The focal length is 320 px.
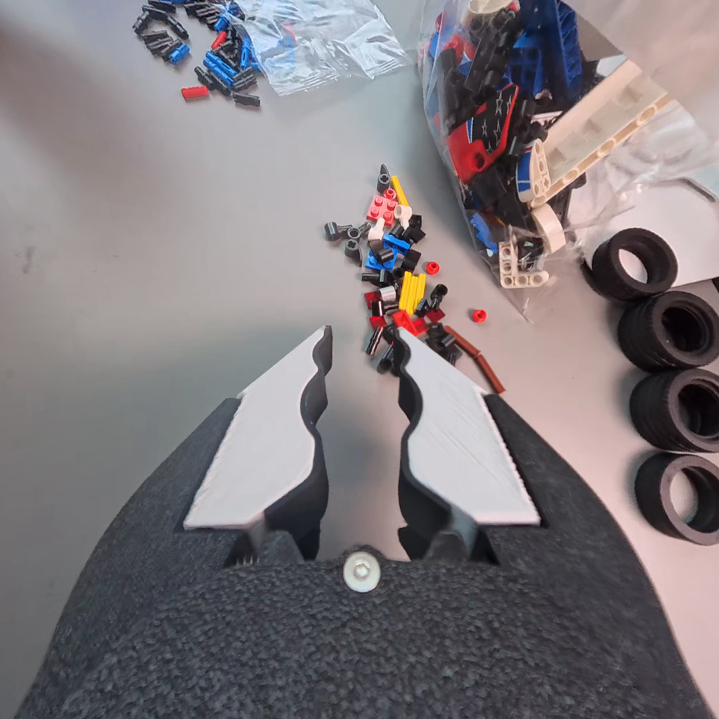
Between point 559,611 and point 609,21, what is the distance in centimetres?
17.7

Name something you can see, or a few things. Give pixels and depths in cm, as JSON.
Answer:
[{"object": "flat bag", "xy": [313, 30], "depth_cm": 22.7}]

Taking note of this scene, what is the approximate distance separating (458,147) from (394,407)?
13.7cm

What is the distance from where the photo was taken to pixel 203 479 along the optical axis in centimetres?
7.1

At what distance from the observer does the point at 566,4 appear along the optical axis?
12.6cm

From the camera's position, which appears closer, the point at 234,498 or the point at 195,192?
the point at 234,498

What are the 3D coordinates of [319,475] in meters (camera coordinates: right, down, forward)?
(-0.009, 0.026, 0.073)

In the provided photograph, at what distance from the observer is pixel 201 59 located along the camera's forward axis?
21.7cm

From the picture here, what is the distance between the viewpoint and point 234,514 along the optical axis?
2.51 inches

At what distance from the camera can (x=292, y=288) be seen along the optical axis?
18.3 centimetres

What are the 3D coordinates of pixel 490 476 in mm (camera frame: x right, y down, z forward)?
(29, 26, 71)

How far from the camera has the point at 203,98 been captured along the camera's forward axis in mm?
210

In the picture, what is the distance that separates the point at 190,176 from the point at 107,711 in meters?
0.228

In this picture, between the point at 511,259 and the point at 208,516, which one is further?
the point at 511,259

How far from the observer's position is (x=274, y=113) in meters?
0.211

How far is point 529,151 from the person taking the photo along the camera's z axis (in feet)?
0.488

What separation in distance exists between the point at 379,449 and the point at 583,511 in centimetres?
10.9

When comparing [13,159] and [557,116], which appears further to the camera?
[13,159]
